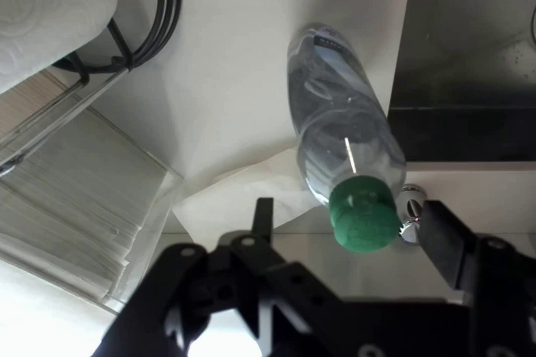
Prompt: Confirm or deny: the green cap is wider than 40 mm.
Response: no

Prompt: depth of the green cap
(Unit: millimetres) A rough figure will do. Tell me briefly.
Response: The depth of the green cap is 149 mm.

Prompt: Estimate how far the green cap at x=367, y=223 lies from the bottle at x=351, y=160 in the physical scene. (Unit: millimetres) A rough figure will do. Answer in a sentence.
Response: The green cap at x=367, y=223 lies at a distance from the bottle at x=351, y=160 of about 36 mm.

